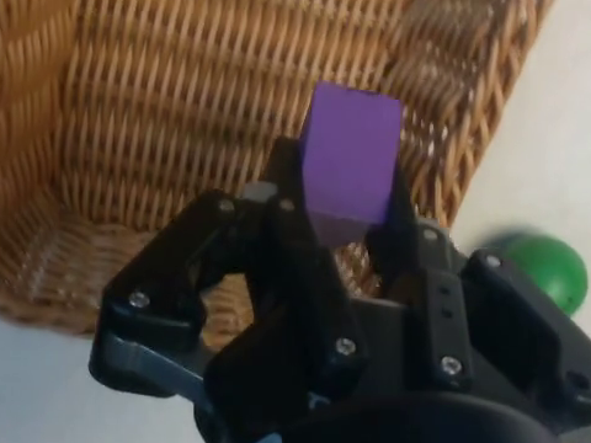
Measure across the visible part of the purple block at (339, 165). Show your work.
Real span ≈ 2.7 cm
Edge pixels: (301, 158), (393, 177)
Apparent span = √((393 − 301)² + (177 − 158)²) = 94 px
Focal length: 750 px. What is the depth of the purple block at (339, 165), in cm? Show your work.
Distance = focal length × real span ÷ apparent span = 750 × 2.7 ÷ 94 = 21.5 cm
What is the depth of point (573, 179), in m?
0.354
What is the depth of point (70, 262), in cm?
33.1
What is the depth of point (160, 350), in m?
0.154
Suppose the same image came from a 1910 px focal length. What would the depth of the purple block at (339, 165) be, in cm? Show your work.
Distance = focal length × real span ÷ apparent span = 1910 × 2.7 ÷ 94 = 54.9 cm
